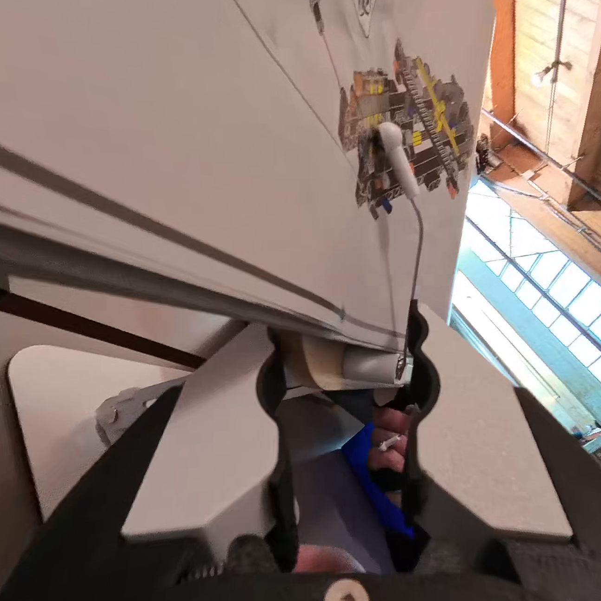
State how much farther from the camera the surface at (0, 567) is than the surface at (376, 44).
1.9 in

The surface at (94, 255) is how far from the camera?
2.2 in

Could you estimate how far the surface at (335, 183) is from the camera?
4.1 in

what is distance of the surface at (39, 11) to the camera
2.0 in

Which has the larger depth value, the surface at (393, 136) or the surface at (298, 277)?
the surface at (393, 136)

